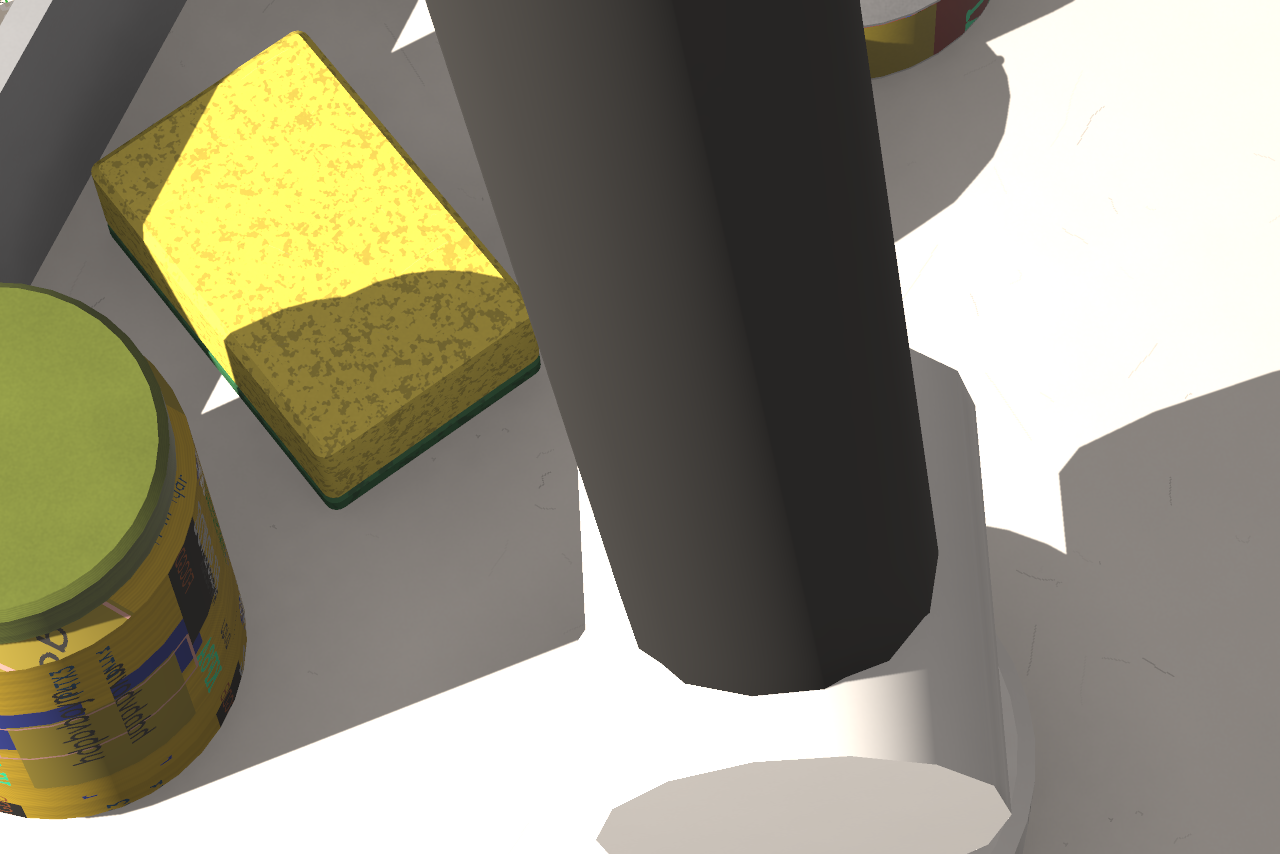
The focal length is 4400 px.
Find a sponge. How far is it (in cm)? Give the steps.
Pixel: (318, 268)
Endpoints: (187, 101), (451, 432)
Span in pixels = sqrt((451 - 187)**2 + (432 - 101)**2) = 423 px
Real span ~ 9.7 cm
Depth = focal length * real span / span in pixels = 4400 * 9.7 / 423 = 100.9 cm
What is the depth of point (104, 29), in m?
1.009
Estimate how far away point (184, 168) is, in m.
1.000
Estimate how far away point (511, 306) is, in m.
0.983
